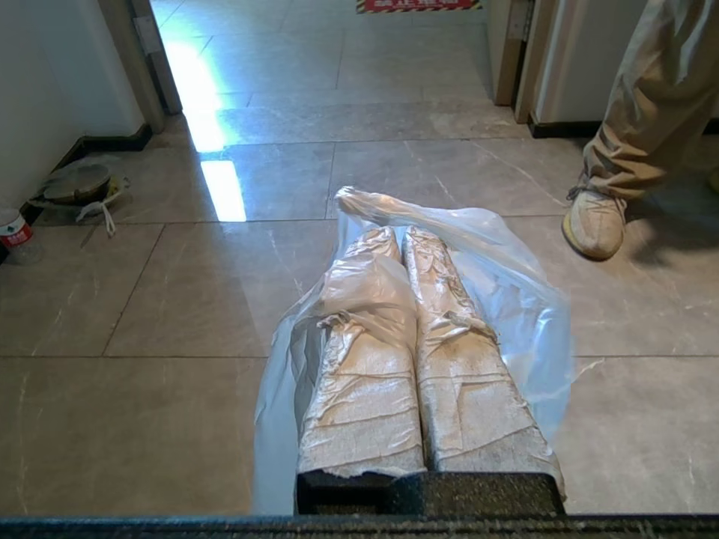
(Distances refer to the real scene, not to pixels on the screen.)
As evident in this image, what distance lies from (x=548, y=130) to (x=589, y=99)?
0.132 m

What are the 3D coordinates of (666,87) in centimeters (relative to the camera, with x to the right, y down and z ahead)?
(59.8, -35.6, 94.4)

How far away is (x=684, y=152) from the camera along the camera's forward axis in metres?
1.045

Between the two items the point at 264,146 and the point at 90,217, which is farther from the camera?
the point at 264,146

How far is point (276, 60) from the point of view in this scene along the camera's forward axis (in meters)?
1.971

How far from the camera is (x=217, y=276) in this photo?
108.6 centimetres

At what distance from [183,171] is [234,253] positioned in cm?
42.4

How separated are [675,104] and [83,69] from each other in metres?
1.478

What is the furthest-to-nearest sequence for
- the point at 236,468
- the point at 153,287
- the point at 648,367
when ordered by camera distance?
the point at 153,287 > the point at 648,367 > the point at 236,468

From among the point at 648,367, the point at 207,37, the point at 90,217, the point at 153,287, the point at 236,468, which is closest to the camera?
the point at 236,468

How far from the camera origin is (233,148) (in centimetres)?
147.9

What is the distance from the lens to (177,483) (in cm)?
75.8

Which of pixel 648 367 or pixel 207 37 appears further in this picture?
pixel 207 37

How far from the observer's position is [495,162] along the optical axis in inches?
53.57

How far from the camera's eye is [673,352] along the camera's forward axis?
89.2 centimetres

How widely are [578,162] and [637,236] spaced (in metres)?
0.315

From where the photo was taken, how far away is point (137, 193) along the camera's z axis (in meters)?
1.336

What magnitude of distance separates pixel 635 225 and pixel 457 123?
62.3cm

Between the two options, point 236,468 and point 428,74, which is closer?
point 236,468

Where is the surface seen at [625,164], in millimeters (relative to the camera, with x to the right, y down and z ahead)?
(578, -229, 1056)

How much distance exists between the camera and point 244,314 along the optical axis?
1005mm

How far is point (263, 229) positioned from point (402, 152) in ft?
1.600

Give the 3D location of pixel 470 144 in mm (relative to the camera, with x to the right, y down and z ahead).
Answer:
(325, -366, 1432)
